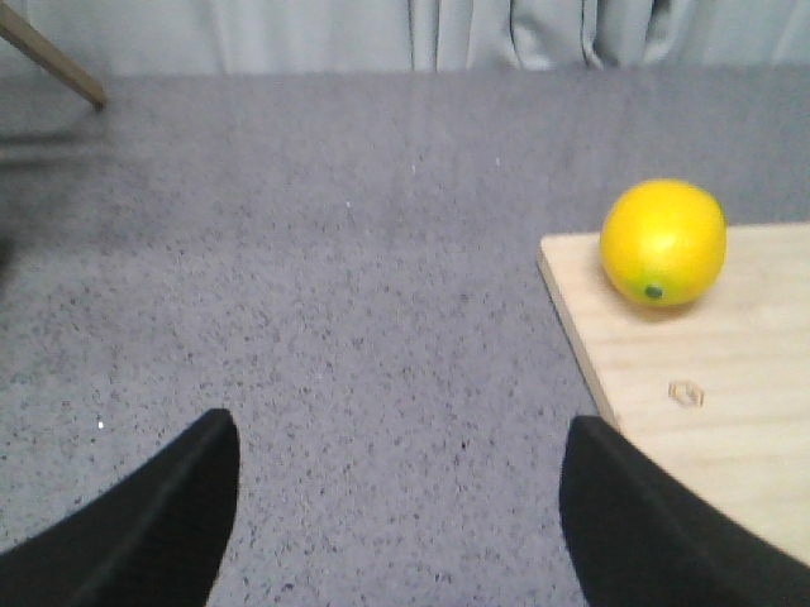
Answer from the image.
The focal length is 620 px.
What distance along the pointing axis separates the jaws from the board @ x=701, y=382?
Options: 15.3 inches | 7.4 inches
7.4 inches
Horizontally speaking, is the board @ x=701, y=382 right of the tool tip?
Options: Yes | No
Yes
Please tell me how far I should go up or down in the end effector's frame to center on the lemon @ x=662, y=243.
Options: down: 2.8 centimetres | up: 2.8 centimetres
down: 2.8 centimetres
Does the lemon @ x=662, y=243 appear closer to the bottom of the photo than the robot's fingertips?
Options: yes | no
no
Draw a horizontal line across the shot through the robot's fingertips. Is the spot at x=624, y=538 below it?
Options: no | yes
yes
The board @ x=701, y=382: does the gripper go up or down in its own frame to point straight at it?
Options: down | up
down
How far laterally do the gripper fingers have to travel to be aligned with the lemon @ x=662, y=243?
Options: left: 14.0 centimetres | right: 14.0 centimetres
right: 14.0 centimetres
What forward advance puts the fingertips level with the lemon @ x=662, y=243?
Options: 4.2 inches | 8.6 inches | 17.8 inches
8.6 inches
